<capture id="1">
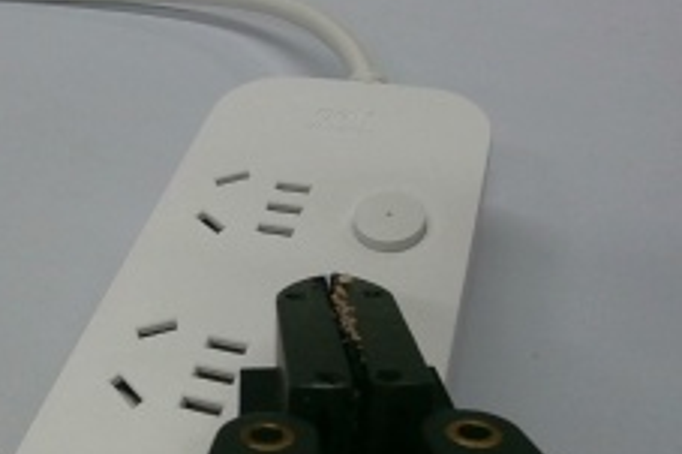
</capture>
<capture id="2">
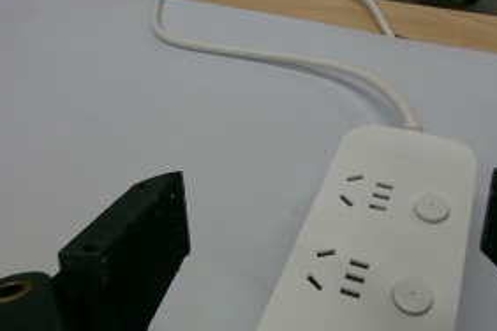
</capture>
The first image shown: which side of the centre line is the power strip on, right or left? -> Left.
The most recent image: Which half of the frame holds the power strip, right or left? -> Right.
